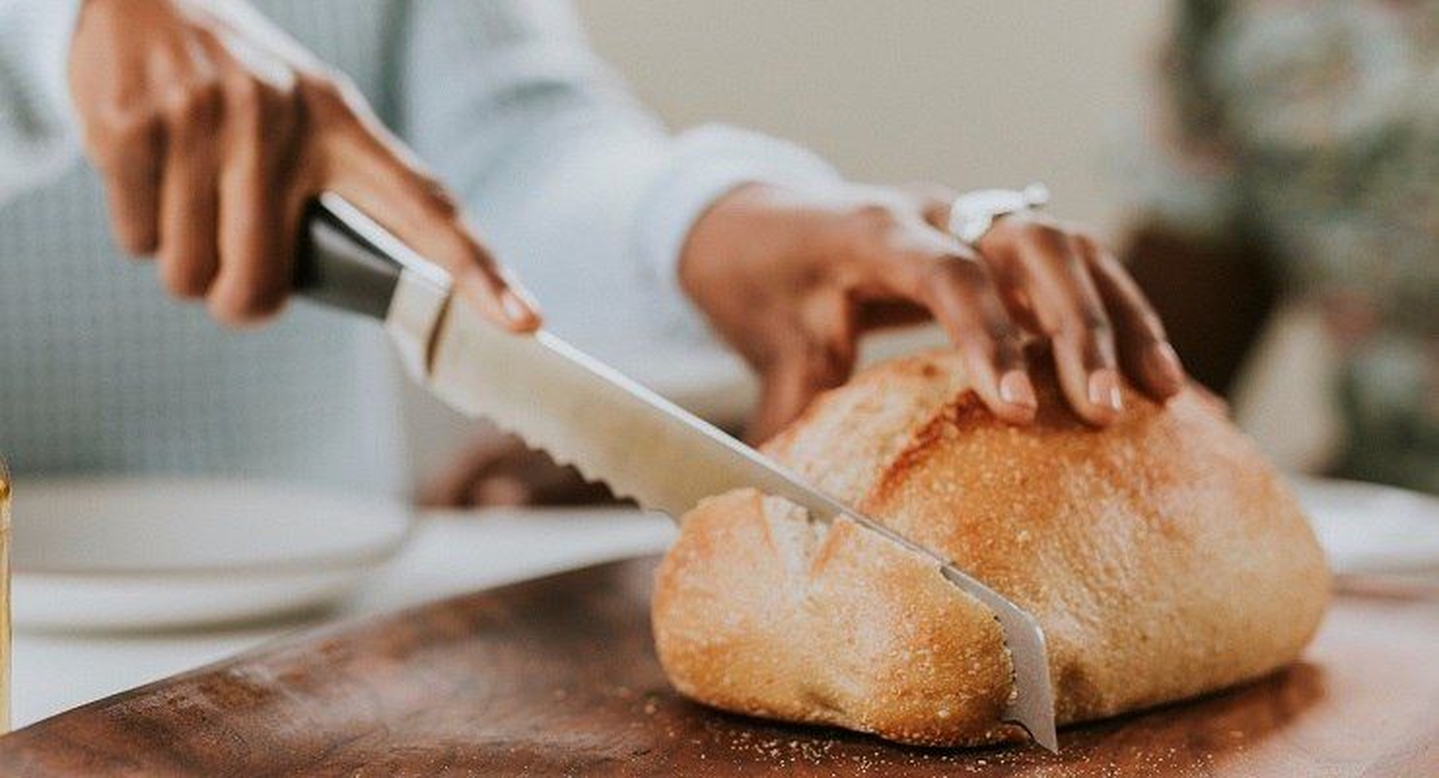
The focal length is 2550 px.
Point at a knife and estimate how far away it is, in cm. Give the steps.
Position in the image: (594, 415)
Opposite edges: (308, 246), (1049, 671)
Size in pixels = sqrt((1049 - 308)^2 + (671 - 246)^2) = 854 px
Real size: about 27.6 cm
Depth = focal length * real size / size in pixels = 2550 * 27.6 / 854 = 82.4 cm
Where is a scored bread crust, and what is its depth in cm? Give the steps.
Position in the image: (1014, 516)
Opposite edges: (658, 592), (1311, 533)
Size in pixels = sqrt((1311 - 658)^2 + (592 - 533)^2) = 656 px
Real size: about 20.5 cm
Depth = focal length * real size / size in pixels = 2550 * 20.5 / 656 = 79.7 cm
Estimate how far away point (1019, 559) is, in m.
0.784
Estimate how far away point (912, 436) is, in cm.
81.5
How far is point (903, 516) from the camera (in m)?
0.795
